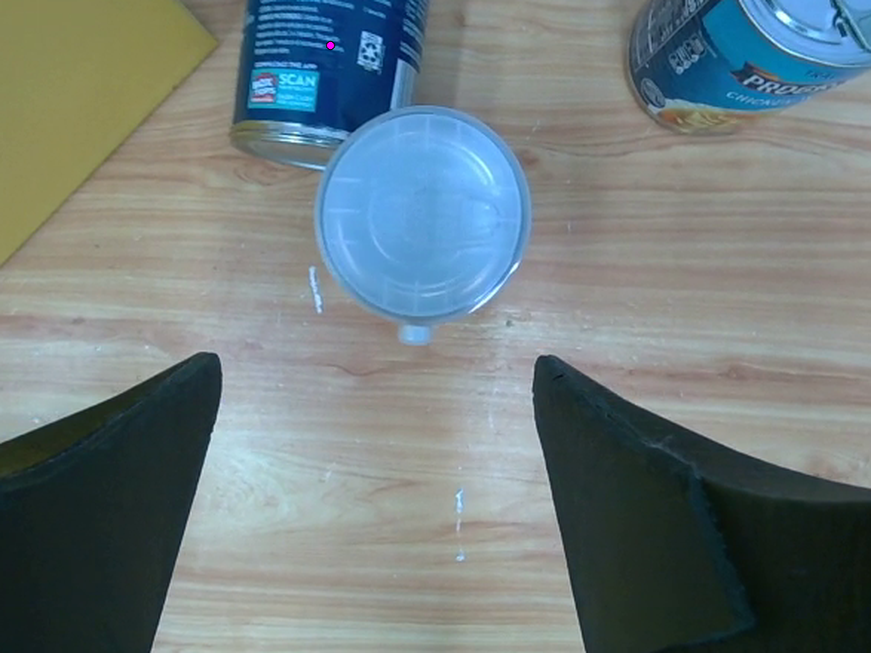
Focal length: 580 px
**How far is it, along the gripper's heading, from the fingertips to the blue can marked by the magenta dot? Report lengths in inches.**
5.7 inches.

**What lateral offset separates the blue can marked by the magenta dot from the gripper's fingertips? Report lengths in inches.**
0.9 inches to the left.

